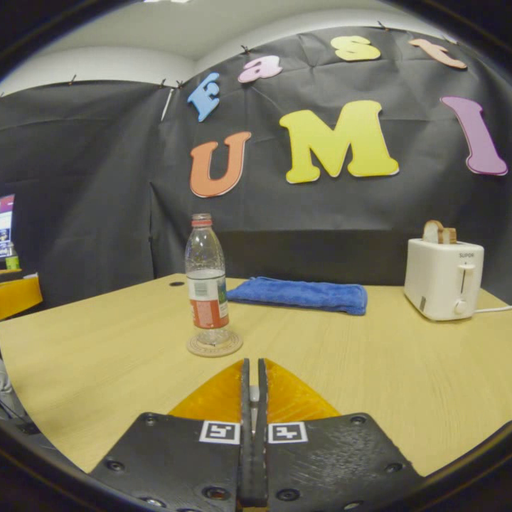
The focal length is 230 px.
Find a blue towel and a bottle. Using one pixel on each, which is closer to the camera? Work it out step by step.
Blue towel: pixel (263, 290), depth ≈ 56.8 cm
Bottle: pixel (206, 274), depth ≈ 31.4 cm
Comparison: 31.4 < 56.8
Answer: bottle
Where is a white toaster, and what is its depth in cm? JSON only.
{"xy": [443, 278], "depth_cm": 31.3}
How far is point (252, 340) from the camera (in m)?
0.353
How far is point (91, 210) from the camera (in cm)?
85.1
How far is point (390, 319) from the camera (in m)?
0.382
